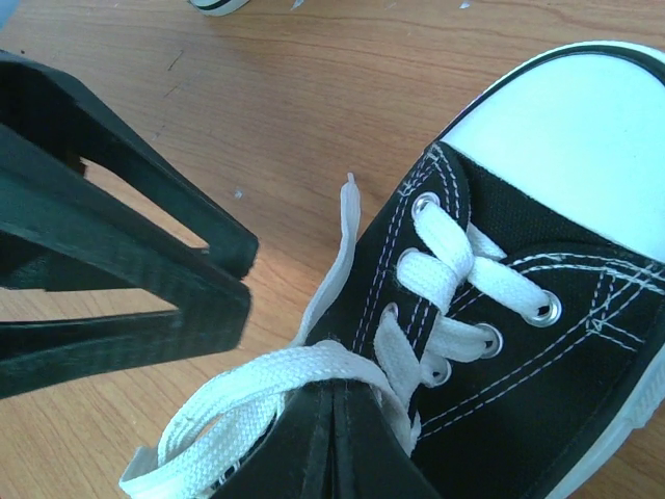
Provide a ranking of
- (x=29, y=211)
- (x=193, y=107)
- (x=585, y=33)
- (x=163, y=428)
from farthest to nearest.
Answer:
(x=193, y=107) > (x=163, y=428) > (x=585, y=33) > (x=29, y=211)

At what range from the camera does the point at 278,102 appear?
0.707 ft

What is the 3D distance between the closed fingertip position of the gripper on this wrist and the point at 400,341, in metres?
0.020

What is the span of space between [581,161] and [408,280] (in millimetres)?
54

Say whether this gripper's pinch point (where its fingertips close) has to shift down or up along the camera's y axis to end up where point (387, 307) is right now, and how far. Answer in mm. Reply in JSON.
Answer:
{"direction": "up", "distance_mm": 18}

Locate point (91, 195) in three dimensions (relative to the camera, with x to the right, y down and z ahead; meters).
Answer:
(-0.047, -0.010, 0.078)

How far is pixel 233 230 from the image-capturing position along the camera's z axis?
0.120 meters

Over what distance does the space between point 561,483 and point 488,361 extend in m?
0.032

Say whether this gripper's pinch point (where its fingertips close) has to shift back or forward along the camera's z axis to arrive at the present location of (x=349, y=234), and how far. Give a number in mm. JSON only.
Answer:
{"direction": "forward", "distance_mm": 52}

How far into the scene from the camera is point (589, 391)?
0.096 metres

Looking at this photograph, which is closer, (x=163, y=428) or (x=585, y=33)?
(x=585, y=33)

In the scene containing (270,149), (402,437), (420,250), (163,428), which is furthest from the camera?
(270,149)

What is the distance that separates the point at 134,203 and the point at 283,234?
0.372ft

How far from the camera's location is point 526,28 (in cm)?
16.5

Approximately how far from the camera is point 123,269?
80mm

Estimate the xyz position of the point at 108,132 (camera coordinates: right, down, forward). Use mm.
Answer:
(-60, -31, 108)

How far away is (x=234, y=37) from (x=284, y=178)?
11.7 centimetres

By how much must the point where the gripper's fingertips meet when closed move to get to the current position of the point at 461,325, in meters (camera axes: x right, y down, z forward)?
(0.031, -0.015, 0.005)

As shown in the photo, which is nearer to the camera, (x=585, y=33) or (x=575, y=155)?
(x=575, y=155)

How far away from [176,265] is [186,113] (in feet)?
0.640

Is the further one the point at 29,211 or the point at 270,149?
the point at 270,149

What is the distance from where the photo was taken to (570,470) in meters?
0.097

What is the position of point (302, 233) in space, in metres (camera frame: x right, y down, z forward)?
(-0.013, -0.007, 0.182)

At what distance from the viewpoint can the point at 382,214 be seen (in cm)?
13.2

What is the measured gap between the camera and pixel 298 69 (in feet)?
0.710

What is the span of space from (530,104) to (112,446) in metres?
0.225

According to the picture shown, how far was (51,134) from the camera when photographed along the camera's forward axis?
0.108m
